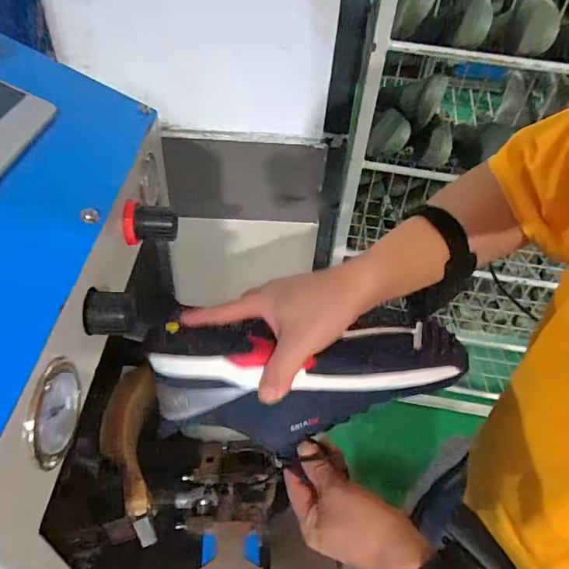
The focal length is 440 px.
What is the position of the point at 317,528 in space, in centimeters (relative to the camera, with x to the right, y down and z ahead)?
(3.1, 22.5, 40.7)

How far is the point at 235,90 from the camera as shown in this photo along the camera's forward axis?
3.697 feet

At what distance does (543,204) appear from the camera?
40.4 cm

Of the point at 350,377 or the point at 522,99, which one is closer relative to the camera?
the point at 350,377

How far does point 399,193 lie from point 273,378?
1.13 m

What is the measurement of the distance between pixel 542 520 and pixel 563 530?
0.046ft

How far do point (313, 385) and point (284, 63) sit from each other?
3.222 feet

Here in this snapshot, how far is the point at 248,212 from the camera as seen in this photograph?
106.3 centimetres

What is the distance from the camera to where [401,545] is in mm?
369

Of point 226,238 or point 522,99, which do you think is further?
point 522,99

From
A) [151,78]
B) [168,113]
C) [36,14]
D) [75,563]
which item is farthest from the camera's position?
[168,113]

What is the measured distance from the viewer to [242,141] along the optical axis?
3.123 ft

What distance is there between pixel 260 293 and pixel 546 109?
123.8 cm

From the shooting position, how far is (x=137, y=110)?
41.7 centimetres

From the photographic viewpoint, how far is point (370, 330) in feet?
1.44

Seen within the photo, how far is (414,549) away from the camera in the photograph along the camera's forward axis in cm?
36.8

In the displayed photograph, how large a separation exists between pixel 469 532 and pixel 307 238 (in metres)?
0.81

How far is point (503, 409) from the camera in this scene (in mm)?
409

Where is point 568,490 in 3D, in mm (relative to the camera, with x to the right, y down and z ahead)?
(201, 146, 311)

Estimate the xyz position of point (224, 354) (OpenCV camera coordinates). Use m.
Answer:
(-0.054, 0.063, 0.395)

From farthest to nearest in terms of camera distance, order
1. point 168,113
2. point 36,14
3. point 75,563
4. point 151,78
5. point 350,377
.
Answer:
1. point 168,113
2. point 151,78
3. point 36,14
4. point 75,563
5. point 350,377

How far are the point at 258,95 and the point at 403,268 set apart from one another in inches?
38.02

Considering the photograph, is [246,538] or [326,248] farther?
[326,248]
